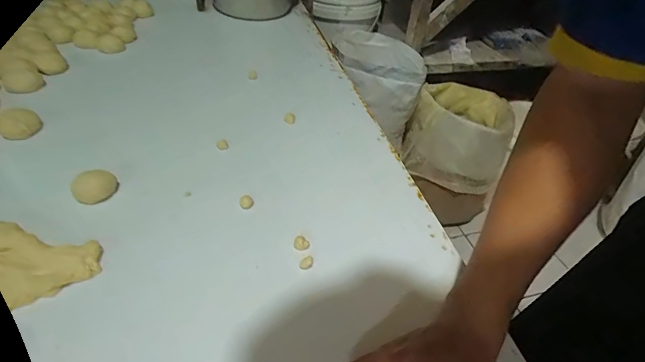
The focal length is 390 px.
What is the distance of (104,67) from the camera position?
0.882m

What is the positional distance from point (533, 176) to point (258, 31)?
0.918m

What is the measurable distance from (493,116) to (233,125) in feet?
3.601

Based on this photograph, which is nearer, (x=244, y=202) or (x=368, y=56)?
(x=244, y=202)

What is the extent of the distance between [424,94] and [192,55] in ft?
2.504

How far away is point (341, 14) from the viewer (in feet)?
4.807

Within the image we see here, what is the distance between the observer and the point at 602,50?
27.4 centimetres

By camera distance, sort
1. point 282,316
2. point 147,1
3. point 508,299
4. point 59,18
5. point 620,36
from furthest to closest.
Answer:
point 147,1 > point 59,18 > point 282,316 > point 508,299 > point 620,36

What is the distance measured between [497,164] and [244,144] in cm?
88.2

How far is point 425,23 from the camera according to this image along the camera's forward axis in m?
1.356

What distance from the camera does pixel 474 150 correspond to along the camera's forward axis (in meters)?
1.375

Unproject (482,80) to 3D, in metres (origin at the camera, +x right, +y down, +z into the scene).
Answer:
(0.640, -0.402, 1.577)

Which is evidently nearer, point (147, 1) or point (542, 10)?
point (147, 1)

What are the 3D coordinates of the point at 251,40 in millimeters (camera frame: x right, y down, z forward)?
(-200, -397, 1107)

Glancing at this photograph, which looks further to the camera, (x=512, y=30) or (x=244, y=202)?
(x=512, y=30)

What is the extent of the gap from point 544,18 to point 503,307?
5.282 feet

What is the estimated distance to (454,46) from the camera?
1605 mm

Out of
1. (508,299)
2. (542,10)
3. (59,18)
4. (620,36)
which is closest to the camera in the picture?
(620,36)

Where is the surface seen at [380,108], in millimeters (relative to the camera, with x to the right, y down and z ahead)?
(187, -231, 1259)

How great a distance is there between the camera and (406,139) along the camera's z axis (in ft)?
4.888

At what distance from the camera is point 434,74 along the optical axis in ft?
4.925

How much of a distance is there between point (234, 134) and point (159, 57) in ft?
0.882

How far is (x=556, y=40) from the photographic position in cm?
29.6
